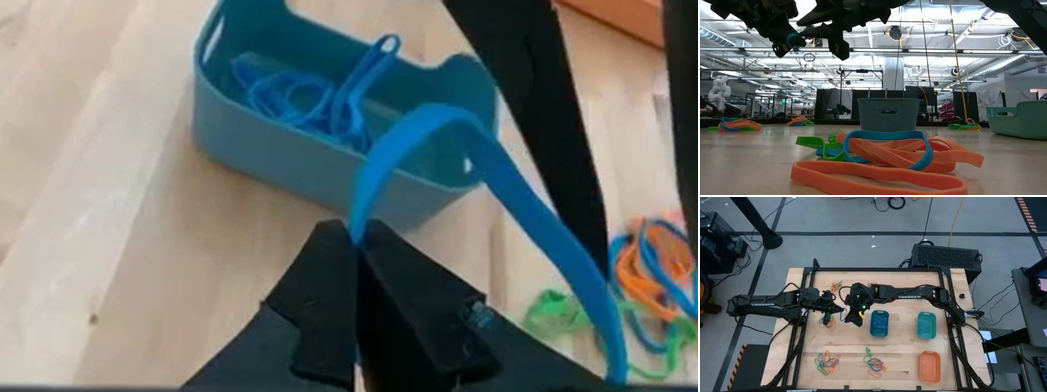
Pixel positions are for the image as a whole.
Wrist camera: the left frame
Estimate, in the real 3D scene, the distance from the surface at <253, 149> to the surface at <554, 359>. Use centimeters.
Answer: 25.7 centimeters
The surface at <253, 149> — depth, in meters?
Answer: 0.312 meters
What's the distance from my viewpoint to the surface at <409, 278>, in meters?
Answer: 0.085 meters
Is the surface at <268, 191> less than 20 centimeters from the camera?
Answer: no
